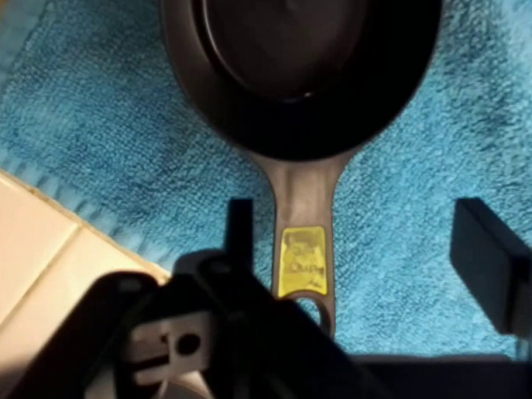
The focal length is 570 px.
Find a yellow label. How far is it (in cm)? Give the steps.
Position in the image: (303, 261)
Edge pixels: (299, 227), (301, 291)
Apparent span = √((301 - 299)² + (291 - 227)²) = 64 px
Physical span ≈ 2.0 cm
Depth = focal length × physical span / apparent span = 570 × 2.0 / 64 = 17.8 cm
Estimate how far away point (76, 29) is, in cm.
19.5
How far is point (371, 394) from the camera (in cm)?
7.7
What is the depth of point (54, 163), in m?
0.211
